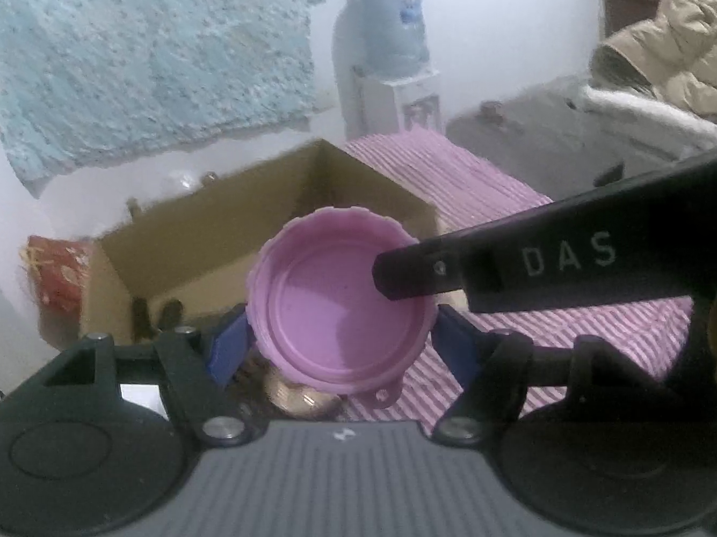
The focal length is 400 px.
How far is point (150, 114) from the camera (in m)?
1.343
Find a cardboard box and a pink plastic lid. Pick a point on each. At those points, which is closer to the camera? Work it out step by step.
Cardboard box: at (191, 249), depth ≈ 47.2 cm
Pink plastic lid: at (322, 322), depth ≈ 14.4 cm
Depths: 14.4 < 47.2
Closer: pink plastic lid
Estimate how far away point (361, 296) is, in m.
0.145
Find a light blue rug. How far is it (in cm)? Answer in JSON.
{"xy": [143, 5], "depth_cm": 115.2}
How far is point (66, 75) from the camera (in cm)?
113.3
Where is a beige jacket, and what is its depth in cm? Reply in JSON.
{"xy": [650, 58], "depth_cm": 58.0}
